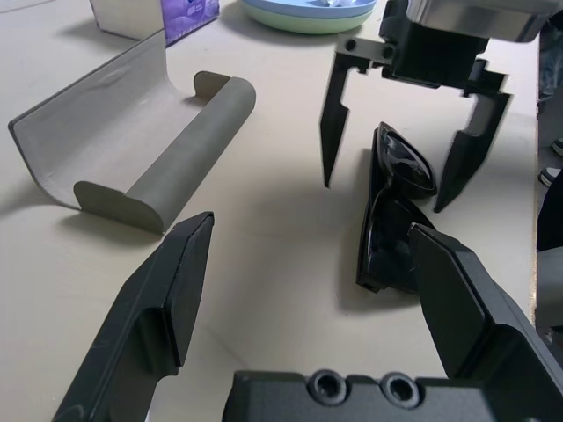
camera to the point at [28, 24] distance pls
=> 39.7 cm.
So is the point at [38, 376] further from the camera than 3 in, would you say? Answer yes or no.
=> Yes.
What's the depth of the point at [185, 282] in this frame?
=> 9.4 cm.
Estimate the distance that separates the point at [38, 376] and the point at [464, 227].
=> 25.7 cm.
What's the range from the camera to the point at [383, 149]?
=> 25.1 cm.
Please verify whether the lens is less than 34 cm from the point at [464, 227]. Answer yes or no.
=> Yes.
